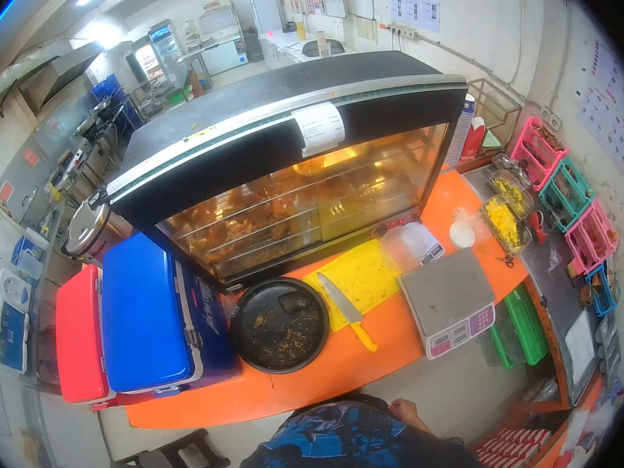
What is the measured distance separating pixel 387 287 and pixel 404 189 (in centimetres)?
38.8

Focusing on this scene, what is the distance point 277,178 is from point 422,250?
2.051ft

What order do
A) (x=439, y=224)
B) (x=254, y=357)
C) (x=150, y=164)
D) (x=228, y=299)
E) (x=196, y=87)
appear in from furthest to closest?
(x=196, y=87) > (x=439, y=224) > (x=228, y=299) > (x=254, y=357) > (x=150, y=164)

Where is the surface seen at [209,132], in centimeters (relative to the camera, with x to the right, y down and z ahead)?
(-18.2, -18.7, 37.7)

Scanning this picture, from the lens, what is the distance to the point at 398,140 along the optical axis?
0.67 metres

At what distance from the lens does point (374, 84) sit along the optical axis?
16.35 inches

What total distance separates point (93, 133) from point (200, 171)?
3.57 metres

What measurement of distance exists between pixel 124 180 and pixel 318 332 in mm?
741

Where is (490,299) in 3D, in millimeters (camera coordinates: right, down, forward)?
(655, 229, 669)

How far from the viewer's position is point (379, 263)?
2.998ft

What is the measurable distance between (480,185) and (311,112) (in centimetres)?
110.7

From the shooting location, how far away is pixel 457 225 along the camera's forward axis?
0.92 metres

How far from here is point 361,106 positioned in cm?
85.9

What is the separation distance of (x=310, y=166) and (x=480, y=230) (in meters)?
0.81

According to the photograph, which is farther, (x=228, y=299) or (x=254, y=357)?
(x=228, y=299)

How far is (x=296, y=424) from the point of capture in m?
0.32

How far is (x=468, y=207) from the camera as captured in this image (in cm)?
95.5

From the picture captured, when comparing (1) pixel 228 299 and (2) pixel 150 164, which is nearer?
(2) pixel 150 164

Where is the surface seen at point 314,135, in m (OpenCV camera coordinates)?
(0.006, -0.173, 0.399)

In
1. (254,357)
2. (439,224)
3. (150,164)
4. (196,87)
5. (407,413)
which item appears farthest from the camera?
(196,87)

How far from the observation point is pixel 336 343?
0.76 meters

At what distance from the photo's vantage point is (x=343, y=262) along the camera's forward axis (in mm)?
923

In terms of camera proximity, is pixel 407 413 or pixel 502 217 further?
pixel 502 217
